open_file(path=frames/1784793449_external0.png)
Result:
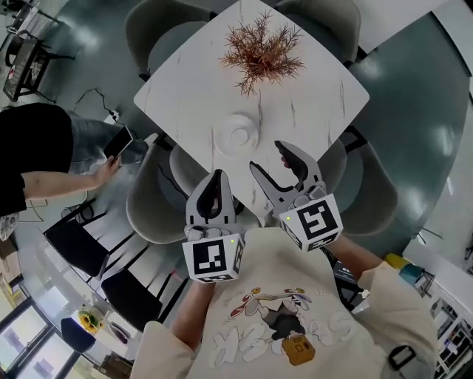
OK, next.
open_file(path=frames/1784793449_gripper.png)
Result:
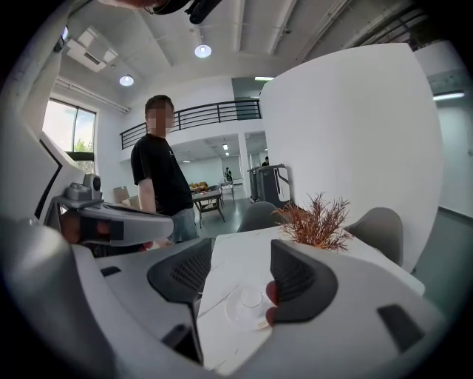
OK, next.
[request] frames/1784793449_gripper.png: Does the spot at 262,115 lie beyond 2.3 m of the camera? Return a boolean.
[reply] True
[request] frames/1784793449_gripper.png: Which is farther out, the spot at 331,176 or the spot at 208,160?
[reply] The spot at 208,160 is deeper.
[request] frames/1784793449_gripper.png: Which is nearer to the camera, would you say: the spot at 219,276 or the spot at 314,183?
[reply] Closer: the spot at 219,276
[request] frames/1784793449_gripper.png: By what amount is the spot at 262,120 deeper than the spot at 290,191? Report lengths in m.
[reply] Roughly 1.22 m farther from the camera.
